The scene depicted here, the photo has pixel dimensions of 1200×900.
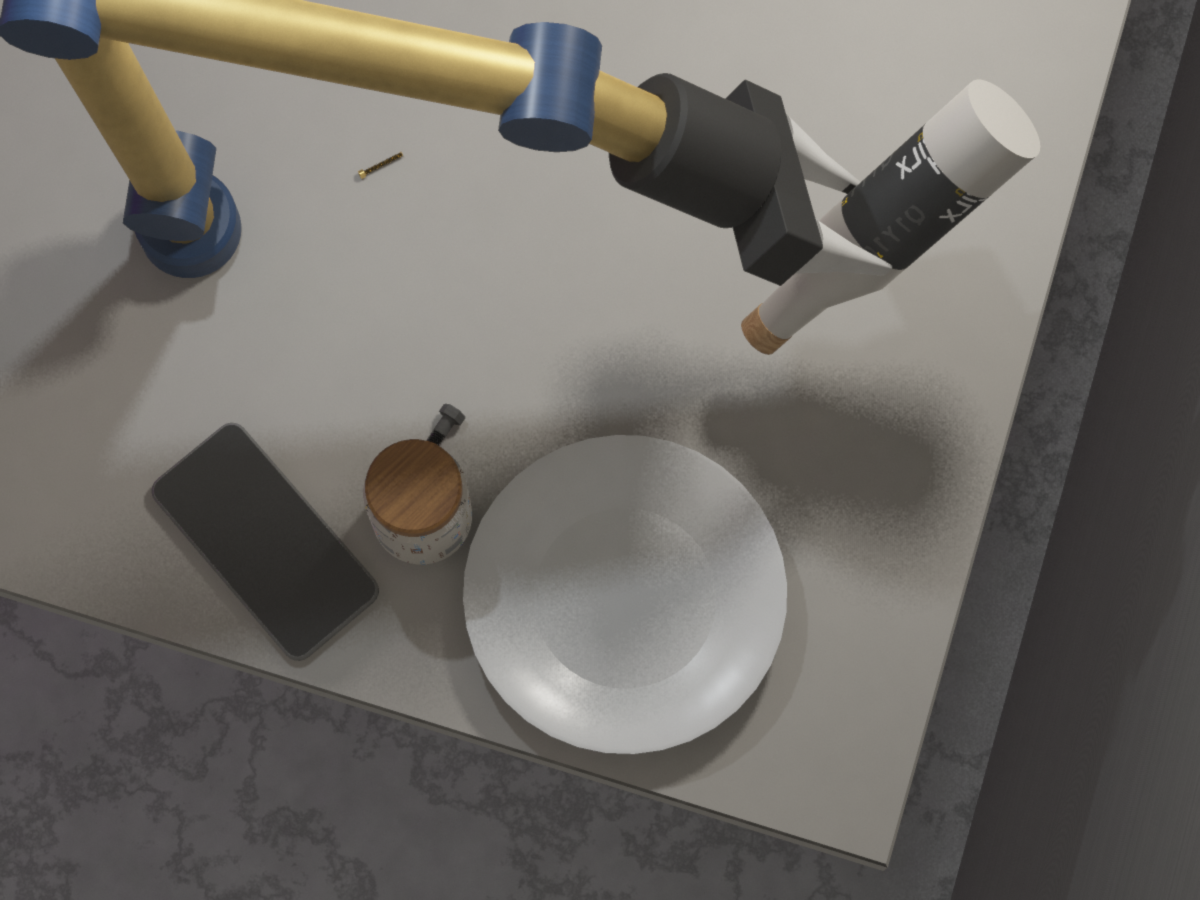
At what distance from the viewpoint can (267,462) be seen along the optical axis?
172.0cm

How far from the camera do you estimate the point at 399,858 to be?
98.62 inches

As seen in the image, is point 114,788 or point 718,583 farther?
point 114,788

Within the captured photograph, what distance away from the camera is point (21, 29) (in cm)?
136.2

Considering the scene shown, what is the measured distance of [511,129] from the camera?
145.9cm

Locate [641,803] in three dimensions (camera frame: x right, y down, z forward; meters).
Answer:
(0.041, 0.348, 2.519)

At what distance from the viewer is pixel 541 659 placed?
1690mm

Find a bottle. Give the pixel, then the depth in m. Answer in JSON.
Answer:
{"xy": [908, 204], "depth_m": 1.569}

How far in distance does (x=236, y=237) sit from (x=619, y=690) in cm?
40.6

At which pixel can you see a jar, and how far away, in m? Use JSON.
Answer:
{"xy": [417, 501], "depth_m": 1.625}

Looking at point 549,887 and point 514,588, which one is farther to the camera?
point 549,887

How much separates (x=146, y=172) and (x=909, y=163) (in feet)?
1.55

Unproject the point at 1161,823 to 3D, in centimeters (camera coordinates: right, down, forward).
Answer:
(33.9, 22.5, 154.4)

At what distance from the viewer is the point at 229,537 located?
170.8 cm

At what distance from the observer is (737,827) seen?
2.51m

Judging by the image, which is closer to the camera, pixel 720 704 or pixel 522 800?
pixel 720 704

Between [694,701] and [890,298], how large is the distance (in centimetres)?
31.3

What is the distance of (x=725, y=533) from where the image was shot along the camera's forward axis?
170.6 centimetres

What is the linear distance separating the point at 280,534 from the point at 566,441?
20.2 centimetres
